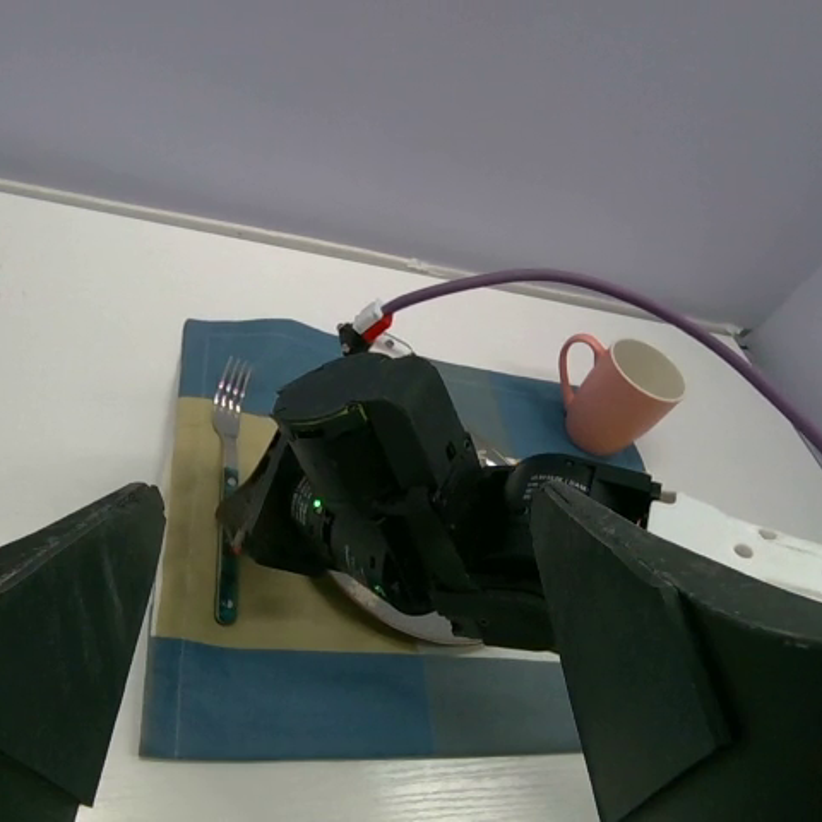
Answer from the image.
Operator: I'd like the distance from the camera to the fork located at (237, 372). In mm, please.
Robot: Its depth is about 567 mm.
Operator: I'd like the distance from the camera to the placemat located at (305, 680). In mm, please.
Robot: Its depth is about 424 mm.
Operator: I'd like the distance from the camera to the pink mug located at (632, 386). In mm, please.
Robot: Its depth is about 592 mm.
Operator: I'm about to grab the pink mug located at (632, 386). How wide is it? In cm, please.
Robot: Best guess: 11.0 cm.
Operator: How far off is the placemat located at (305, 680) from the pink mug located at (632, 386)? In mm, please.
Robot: 376 mm
